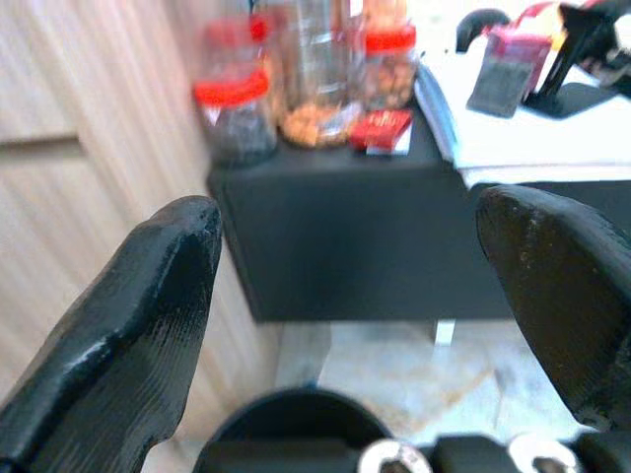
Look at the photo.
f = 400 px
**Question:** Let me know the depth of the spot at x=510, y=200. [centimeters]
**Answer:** 8.6 cm.

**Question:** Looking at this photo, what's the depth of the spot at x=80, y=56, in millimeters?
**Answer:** 324 mm.

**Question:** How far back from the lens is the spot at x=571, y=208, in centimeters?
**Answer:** 7.3 cm.

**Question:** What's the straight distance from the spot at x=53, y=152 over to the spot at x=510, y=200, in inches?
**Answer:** 14.8 in.

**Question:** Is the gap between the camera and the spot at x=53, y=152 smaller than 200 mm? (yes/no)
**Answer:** No.

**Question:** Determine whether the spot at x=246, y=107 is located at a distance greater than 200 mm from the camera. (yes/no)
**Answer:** Yes.

